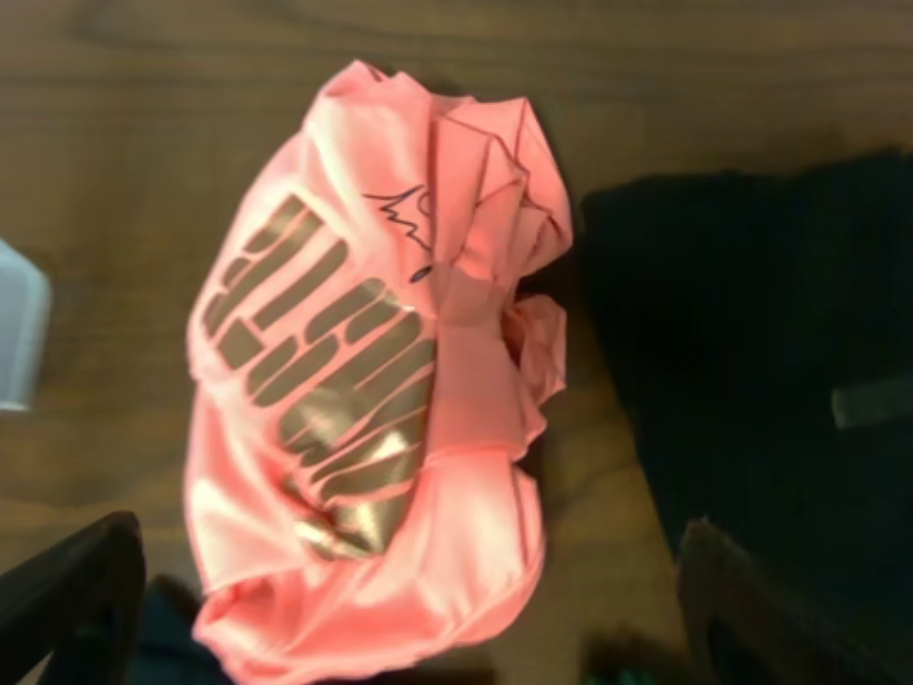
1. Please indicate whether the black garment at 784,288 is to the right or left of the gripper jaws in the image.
right
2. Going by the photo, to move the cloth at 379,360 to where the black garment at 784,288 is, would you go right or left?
right
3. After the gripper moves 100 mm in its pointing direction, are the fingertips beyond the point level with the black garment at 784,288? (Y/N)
N
